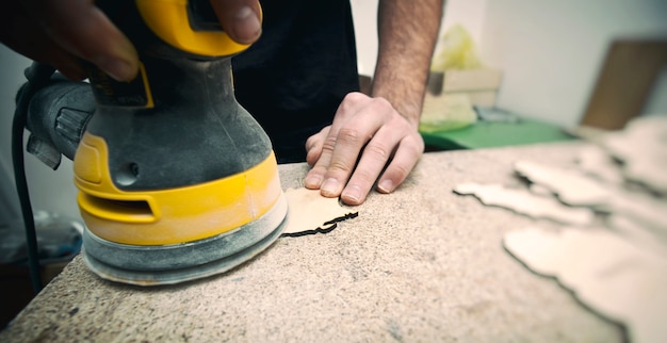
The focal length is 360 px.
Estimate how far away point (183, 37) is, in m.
0.187
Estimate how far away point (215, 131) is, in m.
0.215
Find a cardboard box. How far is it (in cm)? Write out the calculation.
Pixel: (467, 84)
Opposite edges: (428, 82), (499, 86)
Apparent size = √((499 - 428)² + (86 - 82)²) = 71 px
True size ≈ 13.9 cm
Depth = focal length · true size / apparent size = 360 · 13.9 / 71 = 70.5 cm
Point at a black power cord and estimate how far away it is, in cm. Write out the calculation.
Pixel: (18, 128)
Opposite edges: (27, 68), (35, 292)
Apparent size = √((35 - 27)² + (292 - 68)²) = 224 px
True size ≈ 17.2 cm
Depth = focal length · true size / apparent size = 360 · 17.2 / 224 = 27.6 cm
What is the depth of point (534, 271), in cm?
19.6
